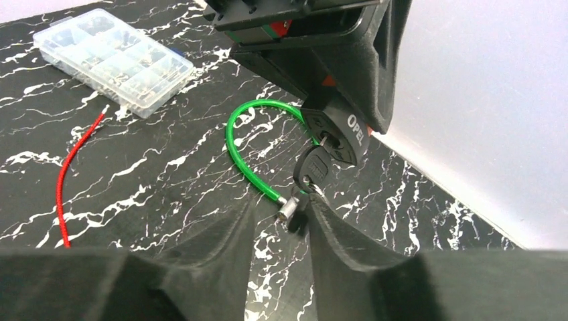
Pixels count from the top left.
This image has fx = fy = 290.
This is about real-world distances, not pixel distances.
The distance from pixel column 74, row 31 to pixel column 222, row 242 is 22.1 inches.
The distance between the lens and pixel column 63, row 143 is 16.0 inches.
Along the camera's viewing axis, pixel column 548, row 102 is 18.7 inches out.
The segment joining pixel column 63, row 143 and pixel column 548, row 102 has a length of 29.7 inches.
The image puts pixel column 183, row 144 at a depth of 18.6 inches.
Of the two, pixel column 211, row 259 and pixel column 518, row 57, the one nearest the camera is pixel column 211, row 259.
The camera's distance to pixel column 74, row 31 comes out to 18.6 inches.
